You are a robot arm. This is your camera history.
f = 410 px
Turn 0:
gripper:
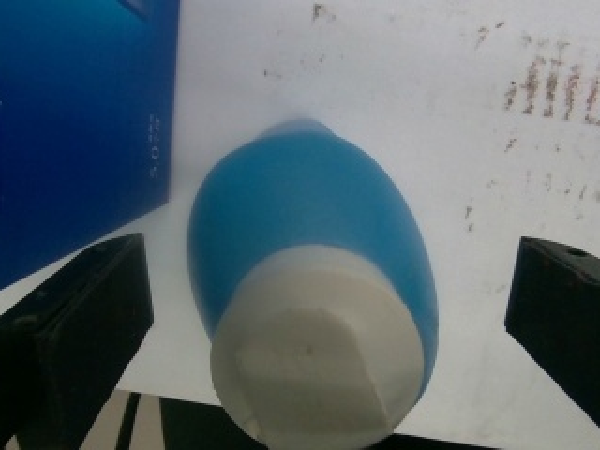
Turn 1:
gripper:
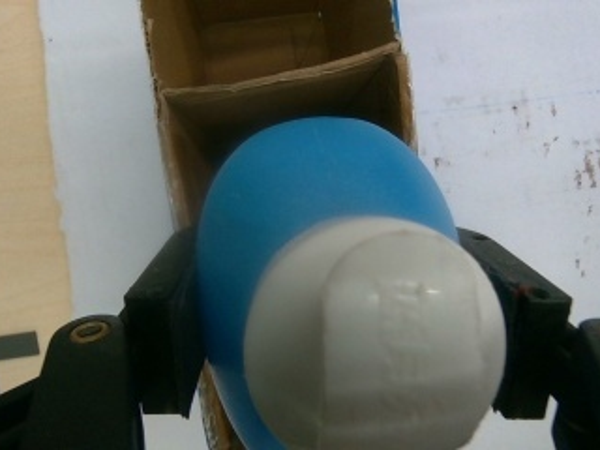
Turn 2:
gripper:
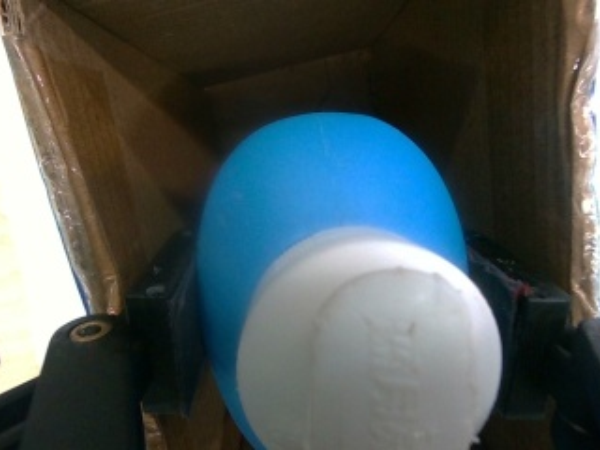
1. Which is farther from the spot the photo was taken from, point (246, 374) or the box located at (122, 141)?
the box located at (122, 141)
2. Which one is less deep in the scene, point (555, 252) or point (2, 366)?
point (555, 252)
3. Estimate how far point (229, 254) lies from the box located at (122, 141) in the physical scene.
5.2 centimetres
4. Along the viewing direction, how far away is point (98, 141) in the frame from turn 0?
15.3 centimetres
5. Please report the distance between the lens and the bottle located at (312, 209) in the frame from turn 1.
7.4 centimetres
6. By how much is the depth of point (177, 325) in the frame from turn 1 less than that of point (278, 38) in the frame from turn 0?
15.3 centimetres
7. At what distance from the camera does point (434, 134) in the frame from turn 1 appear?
32.8 centimetres
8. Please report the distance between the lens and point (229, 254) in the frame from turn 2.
7.8 centimetres
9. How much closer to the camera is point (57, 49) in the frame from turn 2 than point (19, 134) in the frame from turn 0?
2.7 centimetres
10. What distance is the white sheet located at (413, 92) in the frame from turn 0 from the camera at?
23.2 centimetres
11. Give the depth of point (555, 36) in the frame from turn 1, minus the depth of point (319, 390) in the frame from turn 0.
27.7 centimetres
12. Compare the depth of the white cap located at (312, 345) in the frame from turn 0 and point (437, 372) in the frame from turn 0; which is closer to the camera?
the white cap located at (312, 345) in the frame from turn 0
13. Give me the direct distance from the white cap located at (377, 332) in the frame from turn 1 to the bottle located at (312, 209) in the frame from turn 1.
2.7 centimetres
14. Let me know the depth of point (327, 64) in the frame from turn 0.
22.9 centimetres
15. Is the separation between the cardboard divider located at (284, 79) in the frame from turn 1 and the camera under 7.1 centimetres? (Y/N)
N
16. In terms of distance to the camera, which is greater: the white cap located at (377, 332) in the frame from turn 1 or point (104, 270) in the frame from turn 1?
point (104, 270) in the frame from turn 1
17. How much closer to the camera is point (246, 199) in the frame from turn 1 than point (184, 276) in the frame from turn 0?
18.0 centimetres
